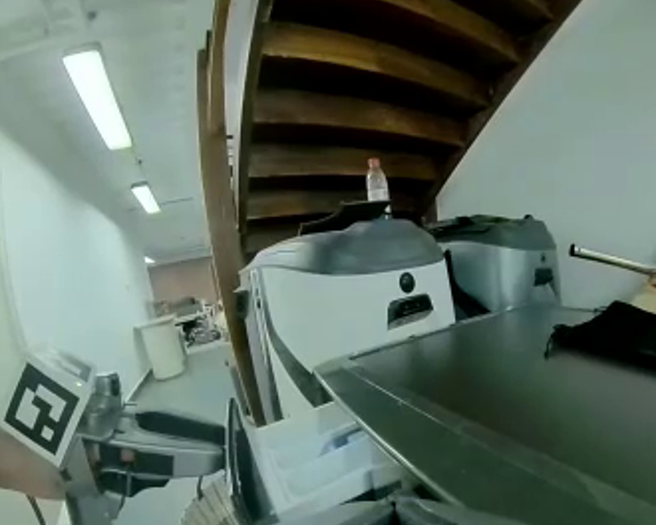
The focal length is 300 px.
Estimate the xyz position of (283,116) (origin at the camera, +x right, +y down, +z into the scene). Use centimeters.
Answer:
(-19.7, -60.8, 129.1)

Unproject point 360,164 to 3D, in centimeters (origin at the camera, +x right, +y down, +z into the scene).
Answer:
(16.3, -53.4, 166.7)

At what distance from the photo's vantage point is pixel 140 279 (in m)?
4.38

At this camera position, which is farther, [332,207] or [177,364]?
[177,364]

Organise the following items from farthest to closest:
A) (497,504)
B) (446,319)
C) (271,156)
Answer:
(271,156)
(446,319)
(497,504)

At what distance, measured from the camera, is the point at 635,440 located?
106mm

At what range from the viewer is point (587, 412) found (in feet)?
0.51

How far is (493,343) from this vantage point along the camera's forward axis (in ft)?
1.20

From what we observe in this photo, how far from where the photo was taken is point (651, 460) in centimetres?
8.5

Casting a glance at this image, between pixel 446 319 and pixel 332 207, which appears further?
pixel 332 207

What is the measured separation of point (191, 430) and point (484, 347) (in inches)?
14.77

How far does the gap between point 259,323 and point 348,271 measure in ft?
1.22

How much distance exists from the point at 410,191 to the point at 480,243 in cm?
103.8

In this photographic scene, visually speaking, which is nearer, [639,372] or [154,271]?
[639,372]

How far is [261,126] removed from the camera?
50.92 inches

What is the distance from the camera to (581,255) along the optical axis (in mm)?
622

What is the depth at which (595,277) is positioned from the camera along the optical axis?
1050 millimetres

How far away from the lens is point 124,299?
369.4cm

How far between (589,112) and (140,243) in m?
5.11

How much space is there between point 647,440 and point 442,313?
0.70m

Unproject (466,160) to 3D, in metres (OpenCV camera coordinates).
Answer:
(0.774, -0.640, 1.686)

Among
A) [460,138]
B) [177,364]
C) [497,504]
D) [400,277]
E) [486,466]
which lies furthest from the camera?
[177,364]

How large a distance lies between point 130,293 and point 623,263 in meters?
4.83
